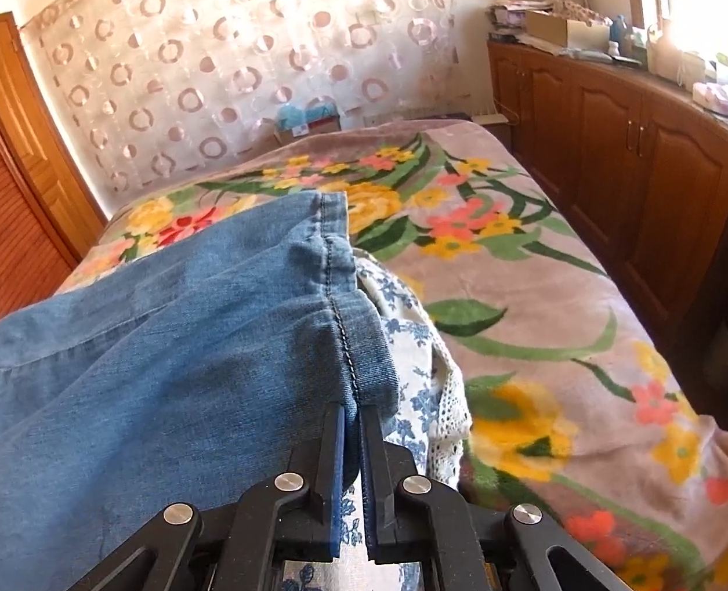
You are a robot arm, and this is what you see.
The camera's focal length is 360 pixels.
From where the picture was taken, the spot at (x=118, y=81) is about 1.3 meters away.
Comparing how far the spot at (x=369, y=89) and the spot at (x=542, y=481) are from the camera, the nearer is the spot at (x=542, y=481).
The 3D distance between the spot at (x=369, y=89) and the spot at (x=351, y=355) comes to 1.8 meters.
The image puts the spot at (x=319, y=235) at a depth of 0.2 meters.
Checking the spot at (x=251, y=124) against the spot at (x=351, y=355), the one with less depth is the spot at (x=351, y=355).
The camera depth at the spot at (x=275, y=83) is 1.6 meters.
